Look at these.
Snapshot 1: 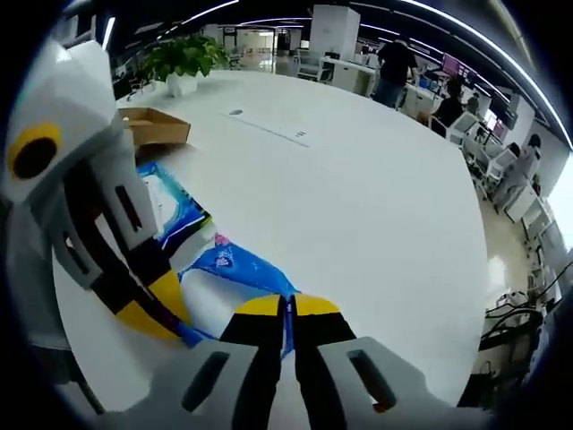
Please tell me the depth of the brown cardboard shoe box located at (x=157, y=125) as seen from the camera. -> Approximately 24.3 cm.
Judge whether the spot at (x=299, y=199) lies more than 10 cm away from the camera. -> Yes.
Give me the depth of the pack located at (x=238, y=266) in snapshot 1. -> Approximately 14.4 cm.
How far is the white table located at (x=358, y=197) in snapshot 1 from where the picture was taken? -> Approximately 27.1 cm.
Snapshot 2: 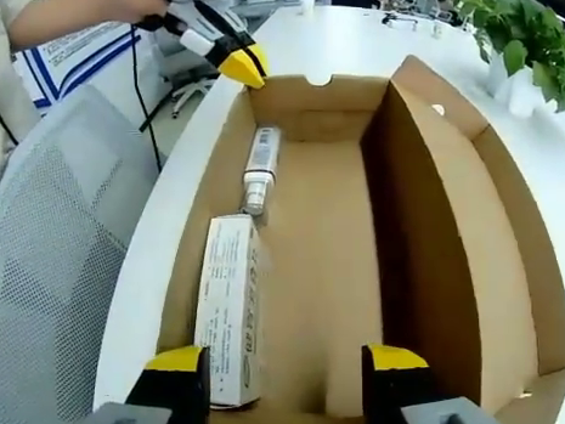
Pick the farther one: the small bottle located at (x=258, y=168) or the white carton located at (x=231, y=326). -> The small bottle.
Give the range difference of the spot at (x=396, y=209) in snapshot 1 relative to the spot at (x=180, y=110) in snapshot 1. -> Approximately -22.8 cm.
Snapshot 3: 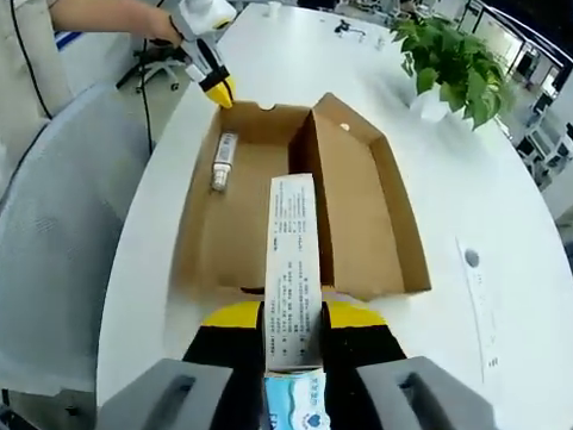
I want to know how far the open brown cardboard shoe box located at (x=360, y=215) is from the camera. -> Approximately 32.4 cm.
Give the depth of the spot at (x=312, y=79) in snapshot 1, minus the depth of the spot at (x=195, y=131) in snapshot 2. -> 230.6 cm.
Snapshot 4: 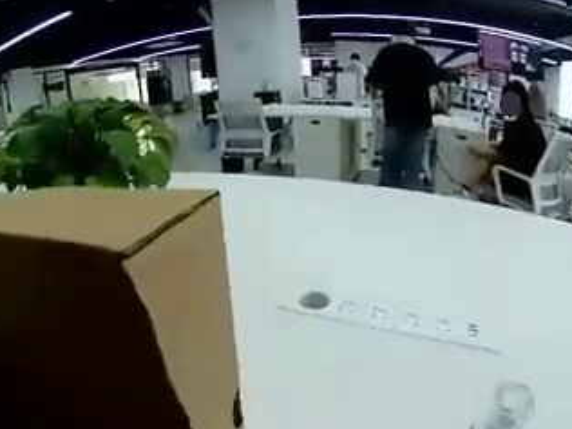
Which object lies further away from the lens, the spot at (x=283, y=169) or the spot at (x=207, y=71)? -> The spot at (x=207, y=71).
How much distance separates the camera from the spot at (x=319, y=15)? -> Approximately 599.2 cm.
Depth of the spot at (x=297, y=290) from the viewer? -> Approximately 51.4 cm.
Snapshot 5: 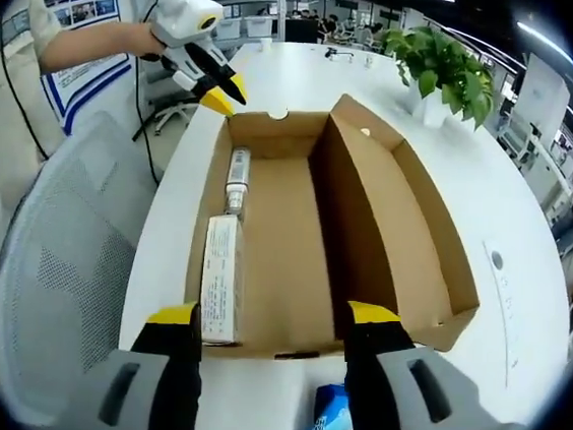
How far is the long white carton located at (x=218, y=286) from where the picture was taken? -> Approximately 16.0 cm.
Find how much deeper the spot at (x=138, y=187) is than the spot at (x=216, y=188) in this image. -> Approximately 4.7 cm.
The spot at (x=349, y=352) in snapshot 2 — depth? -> Approximately 16.1 cm.
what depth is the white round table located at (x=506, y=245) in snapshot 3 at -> Approximately 40.6 cm.
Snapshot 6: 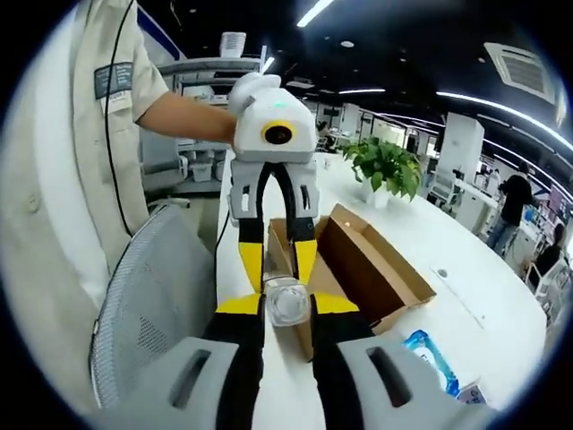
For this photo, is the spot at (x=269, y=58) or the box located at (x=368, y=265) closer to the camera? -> The box located at (x=368, y=265).
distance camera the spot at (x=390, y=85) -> Approximately 376.5 cm.
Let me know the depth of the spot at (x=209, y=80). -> Approximately 275.9 cm.
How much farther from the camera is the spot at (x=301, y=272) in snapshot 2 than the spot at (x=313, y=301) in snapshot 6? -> 10.3 cm.
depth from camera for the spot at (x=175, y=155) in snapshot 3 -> Approximately 40.3 cm.
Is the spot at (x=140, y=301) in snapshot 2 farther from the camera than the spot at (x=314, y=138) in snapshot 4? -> No.
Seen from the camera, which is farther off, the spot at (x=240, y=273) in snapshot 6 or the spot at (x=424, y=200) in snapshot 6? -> The spot at (x=424, y=200) in snapshot 6.
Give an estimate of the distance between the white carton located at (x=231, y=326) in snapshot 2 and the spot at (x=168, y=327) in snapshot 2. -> Approximately 3.4 cm.
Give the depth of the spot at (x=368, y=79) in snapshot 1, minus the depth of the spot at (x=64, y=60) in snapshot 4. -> -306.2 cm.
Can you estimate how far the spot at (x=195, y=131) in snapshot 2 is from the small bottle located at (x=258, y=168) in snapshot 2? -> Approximately 16.9 cm.
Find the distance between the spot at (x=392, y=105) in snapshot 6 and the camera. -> Approximately 500.5 cm.
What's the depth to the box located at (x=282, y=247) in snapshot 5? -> Approximately 25.3 cm.
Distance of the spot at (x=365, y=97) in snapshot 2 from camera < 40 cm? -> Yes.
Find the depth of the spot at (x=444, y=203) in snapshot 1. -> Approximately 28.4 cm.
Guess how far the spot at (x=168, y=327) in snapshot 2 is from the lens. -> Approximately 11.3 cm.
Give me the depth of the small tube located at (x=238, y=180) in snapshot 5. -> Approximately 27.6 cm.
